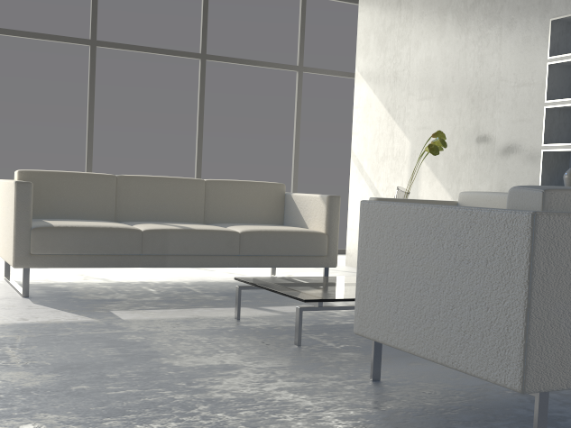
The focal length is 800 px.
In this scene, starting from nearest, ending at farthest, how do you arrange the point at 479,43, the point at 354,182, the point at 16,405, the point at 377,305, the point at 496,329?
1. the point at 496,329
2. the point at 16,405
3. the point at 377,305
4. the point at 479,43
5. the point at 354,182

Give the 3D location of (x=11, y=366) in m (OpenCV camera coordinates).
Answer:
(-0.89, 0.50, 2.61)

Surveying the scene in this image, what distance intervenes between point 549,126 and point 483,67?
0.72 m

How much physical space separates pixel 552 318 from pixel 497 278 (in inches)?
6.4

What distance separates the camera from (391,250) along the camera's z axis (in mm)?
2410

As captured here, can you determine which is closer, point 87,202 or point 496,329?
point 496,329

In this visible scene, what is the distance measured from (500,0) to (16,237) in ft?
10.5

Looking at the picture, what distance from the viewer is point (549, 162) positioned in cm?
466

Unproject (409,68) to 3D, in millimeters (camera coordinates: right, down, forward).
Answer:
(917, -1074, 5892)

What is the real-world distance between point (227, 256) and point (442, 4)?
7.95 ft

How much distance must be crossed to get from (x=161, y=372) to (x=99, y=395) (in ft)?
1.09

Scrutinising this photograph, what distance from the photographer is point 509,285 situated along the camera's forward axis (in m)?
1.94

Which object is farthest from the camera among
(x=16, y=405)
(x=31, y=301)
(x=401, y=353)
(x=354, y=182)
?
(x=354, y=182)

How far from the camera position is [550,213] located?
74.6 inches

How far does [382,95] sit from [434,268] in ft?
13.7

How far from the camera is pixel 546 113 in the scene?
15.2ft

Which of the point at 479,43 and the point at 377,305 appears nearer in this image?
the point at 377,305

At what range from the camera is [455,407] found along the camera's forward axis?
7.63 feet

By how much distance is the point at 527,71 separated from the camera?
4.78 m

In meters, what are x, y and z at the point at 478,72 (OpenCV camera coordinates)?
(1.25, -0.92, 5.19)

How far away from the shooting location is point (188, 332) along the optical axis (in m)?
3.33

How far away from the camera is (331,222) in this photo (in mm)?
4840

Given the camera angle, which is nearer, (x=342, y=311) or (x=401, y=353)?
(x=401, y=353)
